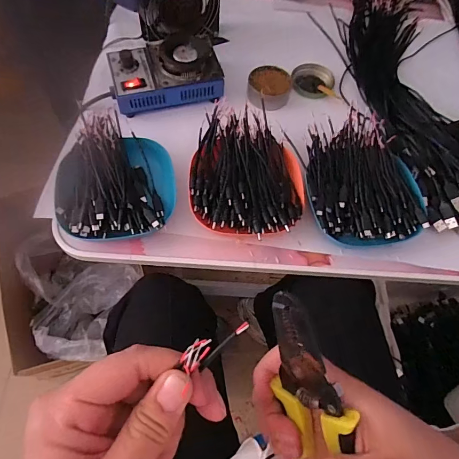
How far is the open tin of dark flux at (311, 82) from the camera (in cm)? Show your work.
Edge pixels: (291, 80), (334, 80)
True span ≈ 6.8 cm
Span in pixels = 334 - 291 = 43 px
Focal length ≈ 370 px
Distance from the camera = focal length · true span / span in pixels = 370 · 6.8 / 43 = 58.5 cm
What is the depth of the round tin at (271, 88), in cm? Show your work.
Edge pixels: (268, 65), (268, 110)
True span ≈ 6.8 cm
Span in pixels = 110 - 65 = 45 px
Distance from the camera = focal length · true span / span in pixels = 370 · 6.8 / 45 = 55.9 cm
